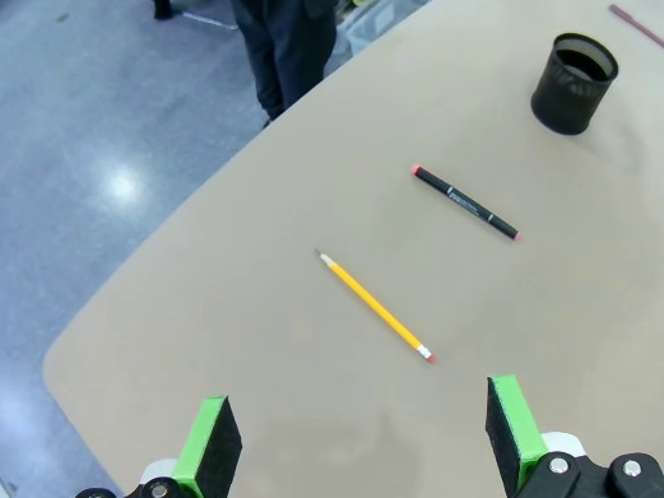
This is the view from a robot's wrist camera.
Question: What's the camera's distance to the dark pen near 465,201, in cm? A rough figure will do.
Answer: Approx. 47 cm

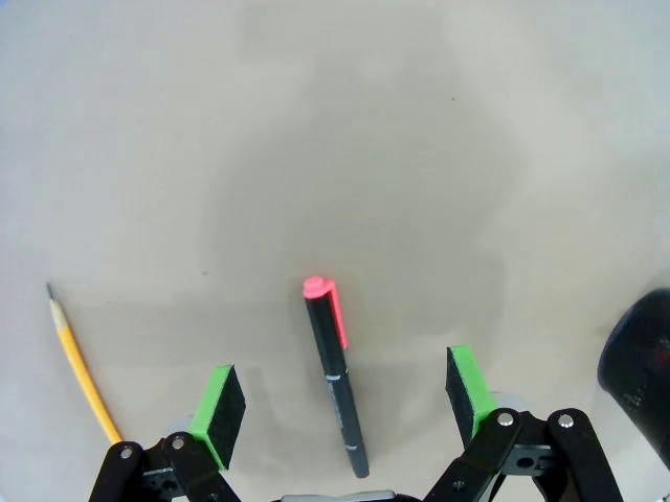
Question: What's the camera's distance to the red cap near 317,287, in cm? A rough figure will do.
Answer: Approx. 16 cm

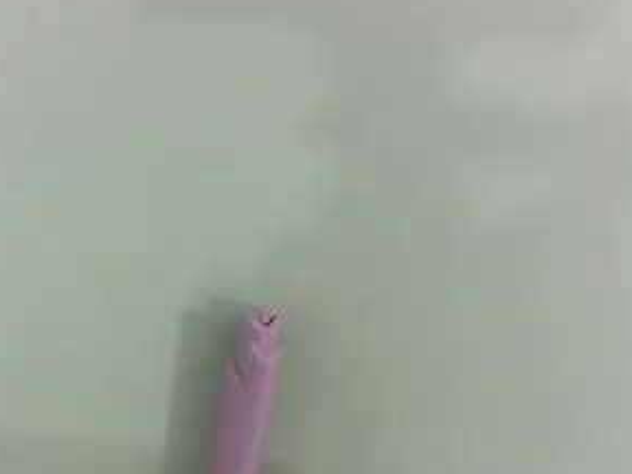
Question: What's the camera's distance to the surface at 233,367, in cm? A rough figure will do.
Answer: Approx. 14 cm

